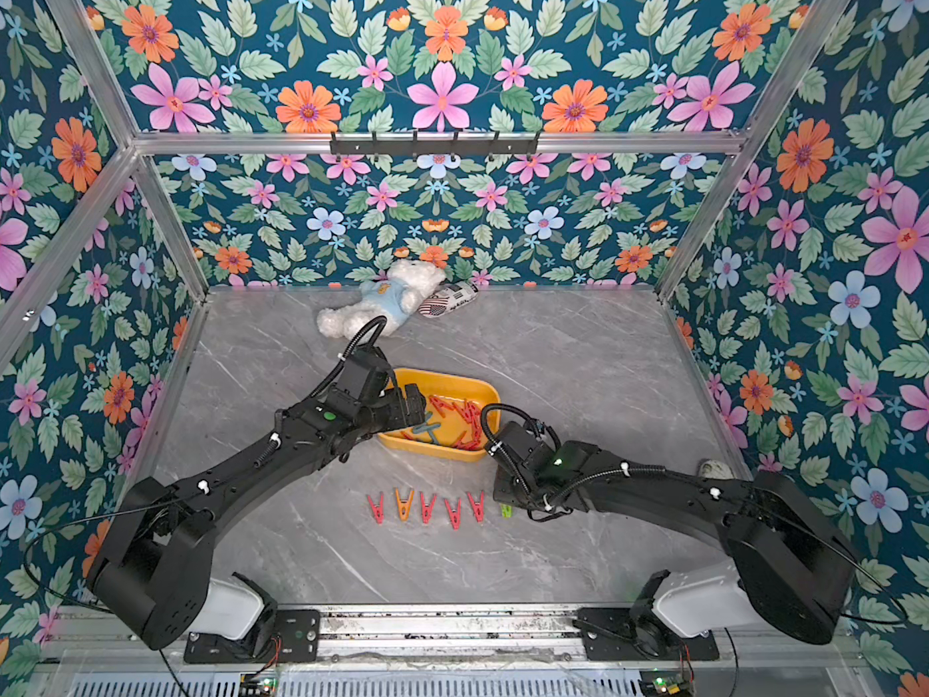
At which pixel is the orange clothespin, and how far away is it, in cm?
(403, 505), 87.4 cm
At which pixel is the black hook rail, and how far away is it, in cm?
(415, 147), 93.9 cm
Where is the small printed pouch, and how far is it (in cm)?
(446, 298), 116.2 cm
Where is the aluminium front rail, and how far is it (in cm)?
(348, 638), 76.4 cm
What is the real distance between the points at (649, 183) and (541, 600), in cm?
84.5
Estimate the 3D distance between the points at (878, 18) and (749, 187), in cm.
31.3
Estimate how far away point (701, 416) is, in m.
1.007
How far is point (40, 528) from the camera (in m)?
0.751
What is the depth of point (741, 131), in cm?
93.2
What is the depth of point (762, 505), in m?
0.490
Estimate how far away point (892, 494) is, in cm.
70.0
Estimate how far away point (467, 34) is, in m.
0.811
